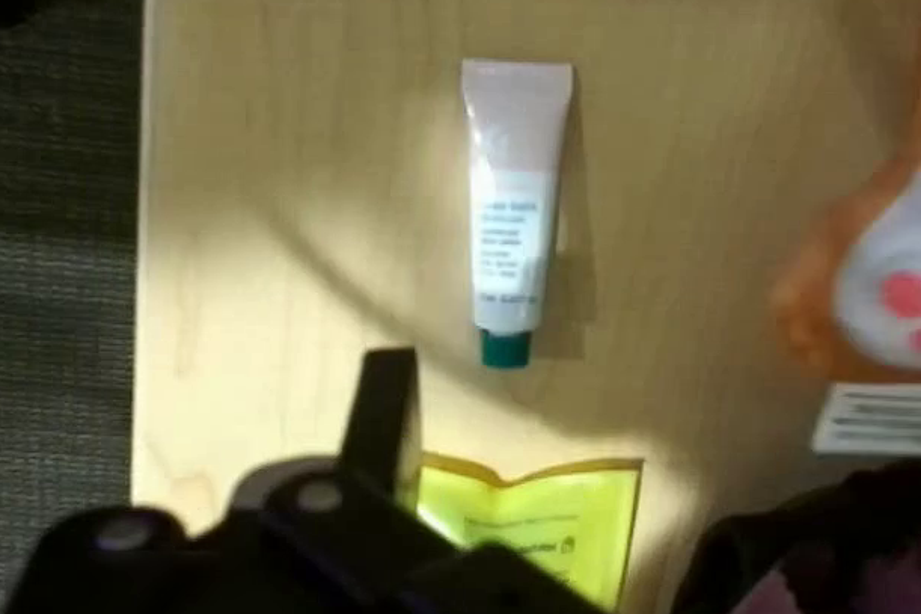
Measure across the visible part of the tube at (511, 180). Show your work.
True span ~ 7.1 cm
Edges: (500, 368), (518, 63)
Span in the image = sqrt((518 - 500)**2 + (368 - 63)**2) = 306 px
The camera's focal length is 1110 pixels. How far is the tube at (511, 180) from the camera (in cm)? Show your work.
Depth = focal length * true span / span in the image = 1110 * 7.1 / 306 = 25.8 cm
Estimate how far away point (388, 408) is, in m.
0.136
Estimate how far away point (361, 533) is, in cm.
10.9
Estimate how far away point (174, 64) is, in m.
0.237
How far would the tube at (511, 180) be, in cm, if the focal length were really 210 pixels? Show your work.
Depth = focal length * true span / span in the image = 210 * 7.1 / 306 = 4.9 cm
